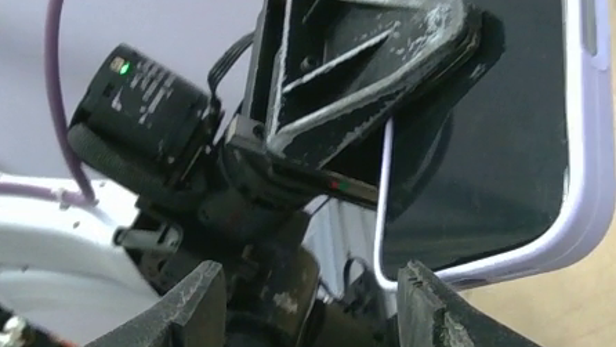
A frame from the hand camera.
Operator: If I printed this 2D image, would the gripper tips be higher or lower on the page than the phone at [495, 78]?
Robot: Lower.
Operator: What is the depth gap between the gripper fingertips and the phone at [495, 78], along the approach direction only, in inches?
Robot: 1.3 in.
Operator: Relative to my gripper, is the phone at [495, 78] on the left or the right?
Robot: Right.
